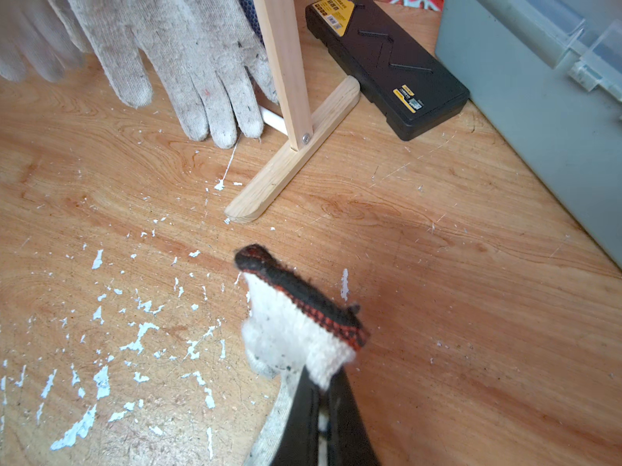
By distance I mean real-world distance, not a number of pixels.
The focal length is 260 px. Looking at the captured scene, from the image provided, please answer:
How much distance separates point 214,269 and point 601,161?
1.114ft

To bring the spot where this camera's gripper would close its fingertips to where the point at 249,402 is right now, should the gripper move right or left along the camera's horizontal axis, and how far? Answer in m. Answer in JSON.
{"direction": "left", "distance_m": 0.055}

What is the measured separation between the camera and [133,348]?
24.5 cm

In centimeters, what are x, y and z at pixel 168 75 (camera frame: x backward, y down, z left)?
(-26.6, -14.8, 14.3)

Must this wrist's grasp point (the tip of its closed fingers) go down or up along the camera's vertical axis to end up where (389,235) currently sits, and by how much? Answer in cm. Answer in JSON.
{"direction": "up", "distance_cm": 4.6}

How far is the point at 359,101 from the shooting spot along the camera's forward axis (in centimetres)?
32.6

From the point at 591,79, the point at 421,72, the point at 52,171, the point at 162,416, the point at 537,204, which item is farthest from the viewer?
the point at 52,171

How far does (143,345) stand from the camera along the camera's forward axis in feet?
0.80

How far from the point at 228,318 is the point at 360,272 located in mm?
129

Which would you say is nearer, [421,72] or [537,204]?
[537,204]

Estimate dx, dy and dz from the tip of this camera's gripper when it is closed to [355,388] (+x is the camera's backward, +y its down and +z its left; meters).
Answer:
(-0.117, 0.070, -0.032)

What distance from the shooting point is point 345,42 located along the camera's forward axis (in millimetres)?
331

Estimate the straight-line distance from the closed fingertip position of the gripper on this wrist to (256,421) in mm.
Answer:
156

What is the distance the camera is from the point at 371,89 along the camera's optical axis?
30.6cm

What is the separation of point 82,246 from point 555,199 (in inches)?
19.45

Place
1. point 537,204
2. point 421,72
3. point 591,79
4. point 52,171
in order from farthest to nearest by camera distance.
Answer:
point 52,171, point 421,72, point 537,204, point 591,79

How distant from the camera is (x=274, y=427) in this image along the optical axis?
0.21 meters

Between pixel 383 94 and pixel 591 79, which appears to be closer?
pixel 591 79

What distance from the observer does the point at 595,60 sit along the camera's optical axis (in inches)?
6.60

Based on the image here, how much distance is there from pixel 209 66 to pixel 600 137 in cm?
34.2

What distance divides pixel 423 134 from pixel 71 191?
41.8cm

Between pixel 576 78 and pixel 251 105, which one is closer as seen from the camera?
pixel 576 78

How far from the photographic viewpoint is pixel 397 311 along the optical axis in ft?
0.76

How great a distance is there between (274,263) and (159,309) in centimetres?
21.4

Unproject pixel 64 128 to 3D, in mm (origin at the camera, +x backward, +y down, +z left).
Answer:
(-359, -130, 326)

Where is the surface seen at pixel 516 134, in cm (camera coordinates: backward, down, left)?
(-25.3, -9.4, -20.9)

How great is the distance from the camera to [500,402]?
7.82 inches
